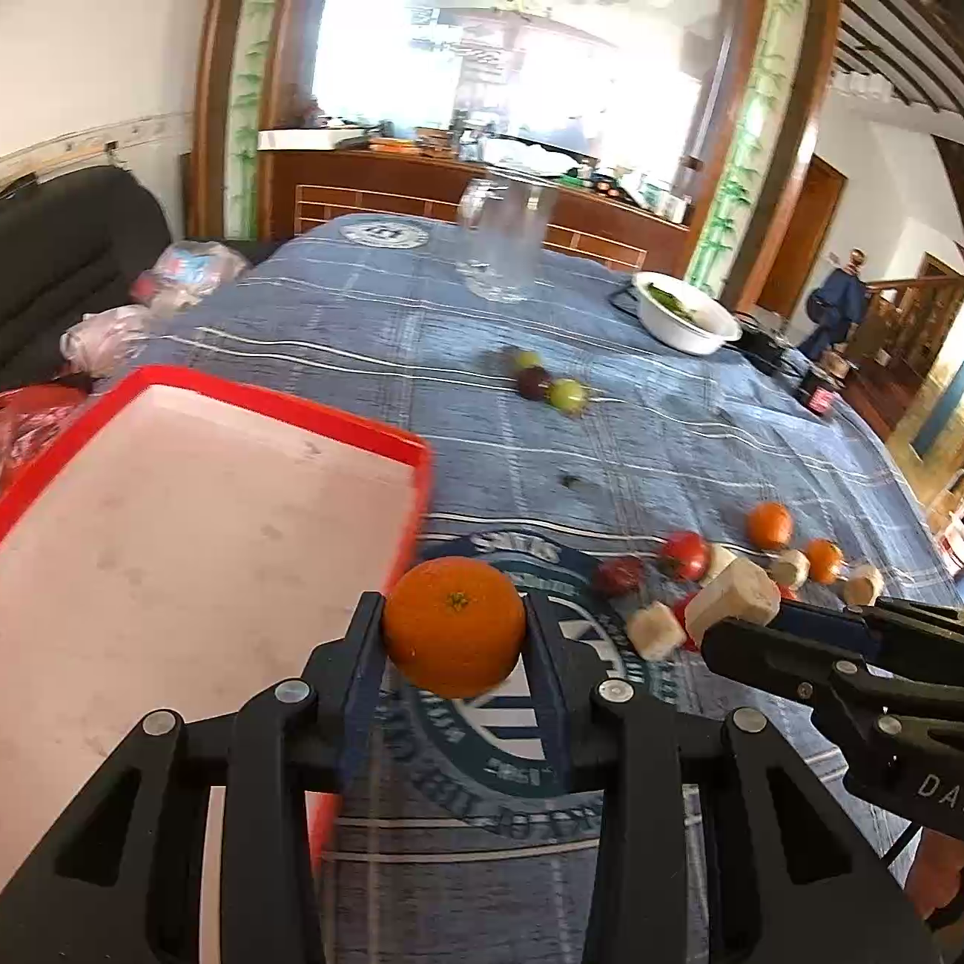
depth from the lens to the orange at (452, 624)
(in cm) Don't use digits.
Ten centimetres
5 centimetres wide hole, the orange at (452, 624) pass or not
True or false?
True
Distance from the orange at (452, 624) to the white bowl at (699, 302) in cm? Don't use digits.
Sixty centimetres
